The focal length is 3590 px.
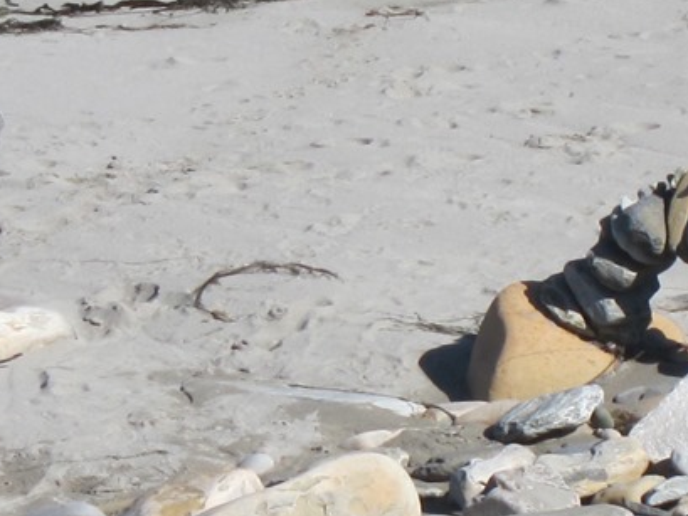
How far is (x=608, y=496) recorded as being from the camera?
29.7 ft

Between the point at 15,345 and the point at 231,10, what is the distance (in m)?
7.27

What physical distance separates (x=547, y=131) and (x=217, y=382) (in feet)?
13.3

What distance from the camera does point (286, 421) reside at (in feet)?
34.1

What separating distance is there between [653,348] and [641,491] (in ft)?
7.59

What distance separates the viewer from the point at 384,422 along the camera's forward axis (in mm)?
10426

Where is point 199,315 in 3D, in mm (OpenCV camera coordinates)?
(-475, 188, 11785)

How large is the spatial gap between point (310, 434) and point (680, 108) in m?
5.16

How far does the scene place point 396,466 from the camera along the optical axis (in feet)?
28.5

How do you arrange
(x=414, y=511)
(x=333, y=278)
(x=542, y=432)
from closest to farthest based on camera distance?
(x=414, y=511), (x=542, y=432), (x=333, y=278)

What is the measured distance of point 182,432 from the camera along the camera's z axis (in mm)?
10235

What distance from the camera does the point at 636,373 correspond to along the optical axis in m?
11.1

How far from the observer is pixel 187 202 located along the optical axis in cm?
1353

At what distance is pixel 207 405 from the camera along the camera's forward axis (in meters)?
10.6

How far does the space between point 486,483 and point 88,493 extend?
1.18 metres

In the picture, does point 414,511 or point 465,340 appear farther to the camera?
point 465,340

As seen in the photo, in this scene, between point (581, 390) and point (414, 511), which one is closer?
point (414, 511)

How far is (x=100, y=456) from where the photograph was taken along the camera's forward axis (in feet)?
32.7

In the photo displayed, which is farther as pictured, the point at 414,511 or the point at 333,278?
the point at 333,278

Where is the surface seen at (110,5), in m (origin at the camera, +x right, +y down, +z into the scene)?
(-1.21, -1.31, 18.62)

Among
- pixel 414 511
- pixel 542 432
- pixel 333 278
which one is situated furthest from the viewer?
pixel 333 278

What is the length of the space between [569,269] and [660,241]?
20.1 inches

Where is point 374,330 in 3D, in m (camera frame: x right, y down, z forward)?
(0.10, 0.23, 11.51)
